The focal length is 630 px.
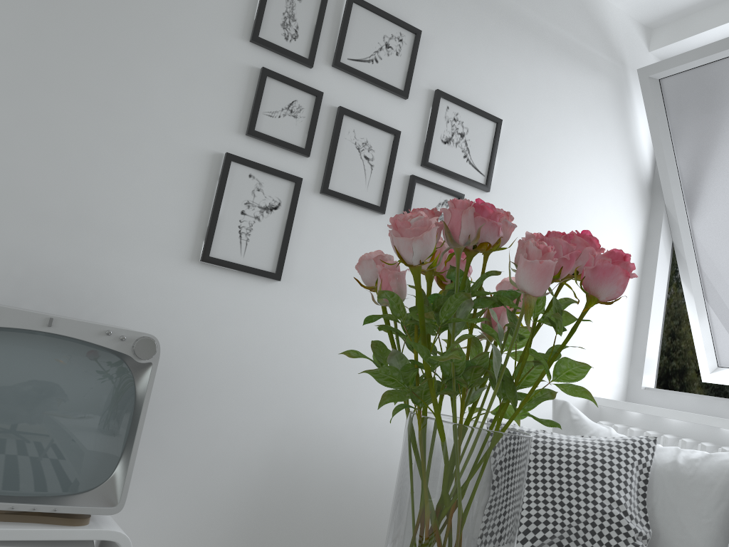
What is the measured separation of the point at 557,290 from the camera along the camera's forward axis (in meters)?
0.85

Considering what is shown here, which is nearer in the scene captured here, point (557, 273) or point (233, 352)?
point (557, 273)

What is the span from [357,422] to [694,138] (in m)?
1.71

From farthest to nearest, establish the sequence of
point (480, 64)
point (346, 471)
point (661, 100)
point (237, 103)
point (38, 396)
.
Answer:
point (661, 100)
point (480, 64)
point (346, 471)
point (237, 103)
point (38, 396)

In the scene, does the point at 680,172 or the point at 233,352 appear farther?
the point at 680,172

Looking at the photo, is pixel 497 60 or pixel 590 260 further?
pixel 497 60

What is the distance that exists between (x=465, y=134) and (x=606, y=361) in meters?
1.08

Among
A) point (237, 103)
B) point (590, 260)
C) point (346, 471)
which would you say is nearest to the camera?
point (590, 260)

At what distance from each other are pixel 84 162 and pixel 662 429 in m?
2.04

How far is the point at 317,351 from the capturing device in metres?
1.86

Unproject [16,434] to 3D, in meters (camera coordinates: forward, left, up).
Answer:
(1.13, 0.62, -0.29)

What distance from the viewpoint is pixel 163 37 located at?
1659mm

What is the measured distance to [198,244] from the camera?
169cm

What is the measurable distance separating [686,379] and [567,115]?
542 cm

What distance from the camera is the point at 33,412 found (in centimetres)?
114

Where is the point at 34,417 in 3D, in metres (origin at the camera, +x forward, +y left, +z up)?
(1.14, 0.60, -0.26)

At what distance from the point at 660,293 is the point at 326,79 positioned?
5.30 ft

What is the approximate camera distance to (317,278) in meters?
1.86

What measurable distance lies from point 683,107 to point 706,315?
0.85 metres

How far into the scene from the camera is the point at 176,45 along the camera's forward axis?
167 centimetres

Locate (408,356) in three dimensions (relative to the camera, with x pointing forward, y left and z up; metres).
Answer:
(2.02, -0.14, -0.26)

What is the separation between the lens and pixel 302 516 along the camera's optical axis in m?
1.82

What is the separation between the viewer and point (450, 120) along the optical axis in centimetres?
211
